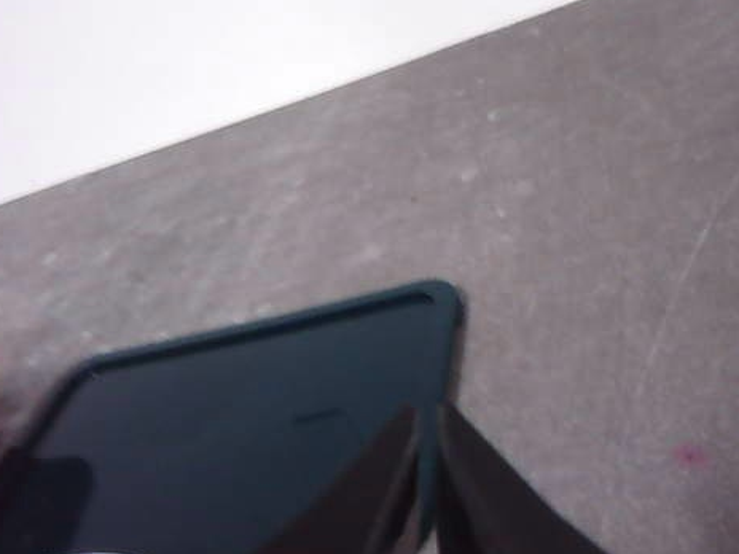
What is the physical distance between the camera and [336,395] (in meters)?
0.35

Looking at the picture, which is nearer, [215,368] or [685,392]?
[685,392]

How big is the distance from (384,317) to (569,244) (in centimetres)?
10.6

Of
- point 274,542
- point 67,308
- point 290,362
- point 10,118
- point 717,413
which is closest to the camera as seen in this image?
point 274,542

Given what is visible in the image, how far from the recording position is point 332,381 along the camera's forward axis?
35.9 centimetres

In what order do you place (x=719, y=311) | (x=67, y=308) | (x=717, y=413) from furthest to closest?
(x=67, y=308)
(x=719, y=311)
(x=717, y=413)

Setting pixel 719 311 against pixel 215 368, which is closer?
pixel 719 311

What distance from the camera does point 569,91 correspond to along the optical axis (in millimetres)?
524

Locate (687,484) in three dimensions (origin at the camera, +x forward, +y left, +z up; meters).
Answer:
(0.244, -0.109, -0.072)

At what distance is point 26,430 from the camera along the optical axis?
44.0cm

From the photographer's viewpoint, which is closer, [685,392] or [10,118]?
[685,392]

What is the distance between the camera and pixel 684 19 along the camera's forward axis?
54.0cm

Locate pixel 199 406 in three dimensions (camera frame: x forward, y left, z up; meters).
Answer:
(0.389, 0.088, -0.068)

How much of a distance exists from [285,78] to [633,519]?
24.76 inches

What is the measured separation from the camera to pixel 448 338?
343 mm

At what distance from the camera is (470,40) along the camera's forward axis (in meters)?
0.71

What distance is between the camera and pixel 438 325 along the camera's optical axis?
35.3 cm

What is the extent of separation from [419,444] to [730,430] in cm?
19.3

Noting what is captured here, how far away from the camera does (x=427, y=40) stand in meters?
0.72

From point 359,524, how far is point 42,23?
82.5 centimetres

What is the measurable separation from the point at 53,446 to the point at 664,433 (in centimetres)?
32.8

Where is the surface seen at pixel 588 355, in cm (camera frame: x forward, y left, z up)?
(31.0, -9.6, -3.5)

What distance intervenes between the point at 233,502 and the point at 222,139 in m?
0.52
